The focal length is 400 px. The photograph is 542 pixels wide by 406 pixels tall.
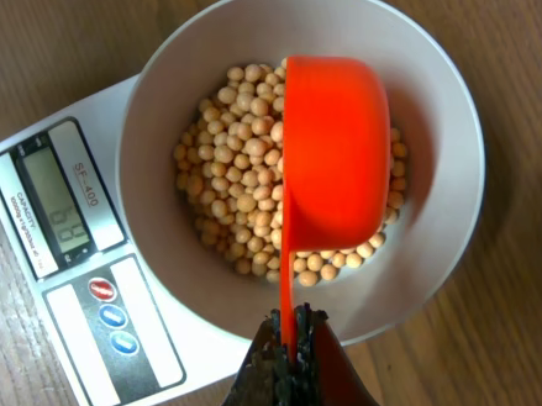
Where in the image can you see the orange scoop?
[332,148]

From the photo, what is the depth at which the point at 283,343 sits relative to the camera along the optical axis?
0.082 m

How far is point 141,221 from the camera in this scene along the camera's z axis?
0.450 ft

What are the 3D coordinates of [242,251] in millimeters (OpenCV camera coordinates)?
(-11, 20, 164)

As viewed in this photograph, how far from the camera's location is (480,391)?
20.7 cm

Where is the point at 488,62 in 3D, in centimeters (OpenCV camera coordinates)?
(11.5, -7.4, 20.8)

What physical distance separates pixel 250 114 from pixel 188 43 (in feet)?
0.120

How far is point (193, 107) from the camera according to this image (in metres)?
0.158

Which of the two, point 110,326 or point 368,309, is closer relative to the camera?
point 368,309

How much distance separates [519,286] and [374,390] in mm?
94

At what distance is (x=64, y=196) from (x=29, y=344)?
88 millimetres

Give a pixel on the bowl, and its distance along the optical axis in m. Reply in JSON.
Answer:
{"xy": [442, 173], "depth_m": 0.138}

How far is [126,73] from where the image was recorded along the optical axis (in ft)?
0.714

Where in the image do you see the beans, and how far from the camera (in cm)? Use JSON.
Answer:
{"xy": [231, 161], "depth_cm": 15.9}

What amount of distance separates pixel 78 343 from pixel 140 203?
108mm

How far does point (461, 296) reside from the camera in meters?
0.208

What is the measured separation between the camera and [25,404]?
8.65 inches

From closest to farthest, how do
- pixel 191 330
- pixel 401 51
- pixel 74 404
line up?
1. pixel 401 51
2. pixel 191 330
3. pixel 74 404

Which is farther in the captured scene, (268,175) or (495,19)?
(495,19)

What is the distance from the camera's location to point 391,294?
139mm
